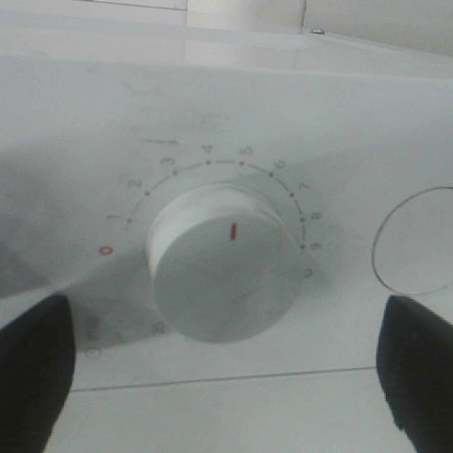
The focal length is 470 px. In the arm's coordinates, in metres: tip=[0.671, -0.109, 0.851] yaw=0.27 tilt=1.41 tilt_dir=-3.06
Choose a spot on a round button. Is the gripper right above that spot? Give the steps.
Round button: at (430, 241)
Where the gripper would land: (223, 330)
Gap right in the image ≈ -0.008 m (measured in the arm's xy plane; from this camera angle, the point appears right of the landing spot)
Gap up in the image ≈ 0.019 m
Image right, in the arm's axes = (cos(yaw), sin(yaw)) = (cos(0.27), sin(0.27)) = (0.964, 0.267)
Image up, in the arm's axes = (-sin(yaw), cos(yaw)) = (-0.267, 0.964)
Move = gap right · image right + gap up · image up = -0.008 · (0.964, 0.267) + 0.019 · (-0.267, 0.964) = (-0.013, 0.016) m
Target = tip + move = (0.671, -0.109) + (-0.013, 0.016) = (0.658, -0.093) m
Distance to move = √((-0.013)² + 0.016²) = 0.021 m
Lined up (within 0.02 m)? 0.021 ≥ 0.02, so no
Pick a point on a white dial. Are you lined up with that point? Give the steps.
White dial: at (221, 274)
Where the gripper would land: (223, 330)
Gap right in the image ≈ 0.009 m
Gap up in the image ≈ 0.018 m
Image right, in the arm's axes = (cos(yaw), sin(yaw)) = (cos(0.27), sin(0.27)) = (0.964, 0.267)
Image up, in the arm's axes = (-sin(yaw), cos(yaw)) = (-0.267, 0.964)
Move = gap right · image right + gap up · image up = 0.009 · (0.964, 0.267) + 0.018 · (-0.267, 0.964) = (0.004, 0.020) m
Target = tip + move = (0.671, -0.109) + (0.004, 0.020) = (0.675, -0.089) m
Distance to move = √(0.004² + 0.020²) = 0.02040 m
Lined up (within 0.02 m)? 0.02040 ≥ 0.02, so no
